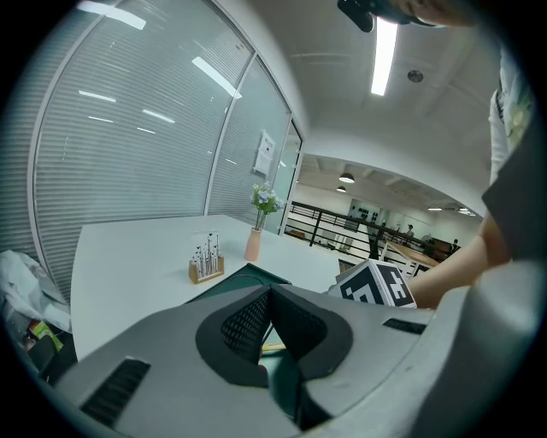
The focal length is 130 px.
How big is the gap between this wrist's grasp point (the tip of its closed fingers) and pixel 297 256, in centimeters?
59.5

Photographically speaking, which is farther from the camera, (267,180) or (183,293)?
(267,180)

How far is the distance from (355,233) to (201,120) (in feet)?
13.142

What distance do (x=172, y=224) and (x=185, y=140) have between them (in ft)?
1.800

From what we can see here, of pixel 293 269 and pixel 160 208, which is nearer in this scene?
pixel 293 269

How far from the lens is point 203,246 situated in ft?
1.104

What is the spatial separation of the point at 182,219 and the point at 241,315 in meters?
0.933

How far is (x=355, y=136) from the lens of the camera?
2310mm

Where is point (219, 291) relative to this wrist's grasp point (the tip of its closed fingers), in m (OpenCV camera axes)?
(-0.120, 0.093, 0.120)

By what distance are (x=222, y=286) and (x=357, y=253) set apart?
3971mm

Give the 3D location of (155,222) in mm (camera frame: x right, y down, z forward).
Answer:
(-676, 22, 584)

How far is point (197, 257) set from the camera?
32.0cm

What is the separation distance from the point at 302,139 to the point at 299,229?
7.465 feet

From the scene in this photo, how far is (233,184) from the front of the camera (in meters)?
1.235

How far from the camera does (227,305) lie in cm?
6.5

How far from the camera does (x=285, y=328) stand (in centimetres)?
7.5

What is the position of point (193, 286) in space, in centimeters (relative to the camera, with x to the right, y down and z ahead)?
(-22.2, 18.4, 29.7)

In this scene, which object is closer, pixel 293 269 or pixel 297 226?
pixel 293 269

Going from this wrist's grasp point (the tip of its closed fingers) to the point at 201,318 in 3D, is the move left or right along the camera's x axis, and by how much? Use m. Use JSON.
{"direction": "left", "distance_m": 0.045}

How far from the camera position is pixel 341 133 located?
7.945ft

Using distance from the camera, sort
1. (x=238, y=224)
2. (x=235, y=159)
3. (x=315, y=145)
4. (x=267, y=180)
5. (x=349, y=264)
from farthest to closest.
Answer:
1. (x=349, y=264)
2. (x=315, y=145)
3. (x=267, y=180)
4. (x=235, y=159)
5. (x=238, y=224)

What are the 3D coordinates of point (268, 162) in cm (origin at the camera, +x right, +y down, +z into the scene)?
(-7.8, -77.4, 166.4)

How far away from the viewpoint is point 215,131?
0.840m

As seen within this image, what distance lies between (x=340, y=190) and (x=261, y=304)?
4.793 metres

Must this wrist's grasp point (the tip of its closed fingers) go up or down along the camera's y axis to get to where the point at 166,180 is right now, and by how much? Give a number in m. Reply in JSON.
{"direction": "up", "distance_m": 0.298}

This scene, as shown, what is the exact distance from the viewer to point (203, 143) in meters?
0.796

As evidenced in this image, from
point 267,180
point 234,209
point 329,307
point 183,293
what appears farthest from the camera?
point 267,180
